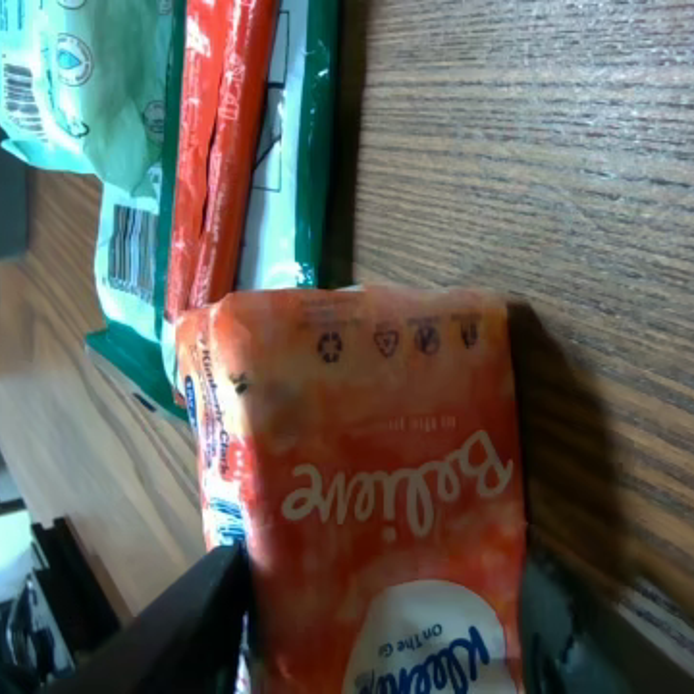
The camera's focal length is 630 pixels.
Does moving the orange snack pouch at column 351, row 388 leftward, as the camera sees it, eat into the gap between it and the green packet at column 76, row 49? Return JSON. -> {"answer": "yes"}
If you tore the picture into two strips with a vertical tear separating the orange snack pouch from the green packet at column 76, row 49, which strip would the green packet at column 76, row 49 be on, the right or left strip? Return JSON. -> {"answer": "left"}
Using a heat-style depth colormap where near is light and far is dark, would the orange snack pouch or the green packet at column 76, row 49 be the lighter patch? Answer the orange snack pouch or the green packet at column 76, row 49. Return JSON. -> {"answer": "the orange snack pouch"}
